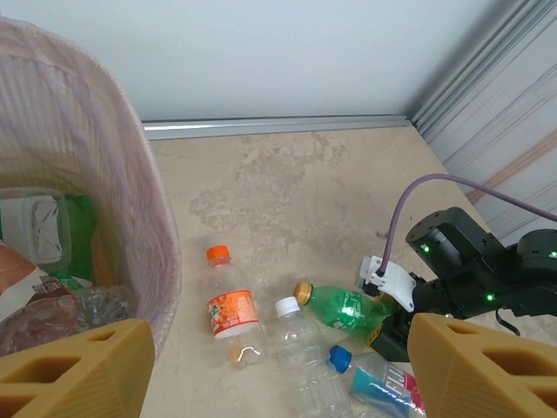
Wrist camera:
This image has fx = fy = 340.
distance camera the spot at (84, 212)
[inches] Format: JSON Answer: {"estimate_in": 11.8}
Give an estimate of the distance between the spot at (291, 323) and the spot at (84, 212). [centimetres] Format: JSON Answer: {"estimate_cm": 29.1}
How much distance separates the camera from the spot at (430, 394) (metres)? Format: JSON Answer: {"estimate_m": 0.082}
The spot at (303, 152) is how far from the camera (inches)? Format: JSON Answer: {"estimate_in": 27.4}
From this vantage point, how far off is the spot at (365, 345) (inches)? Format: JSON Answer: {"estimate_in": 19.7}
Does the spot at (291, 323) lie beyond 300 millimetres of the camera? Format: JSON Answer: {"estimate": true}
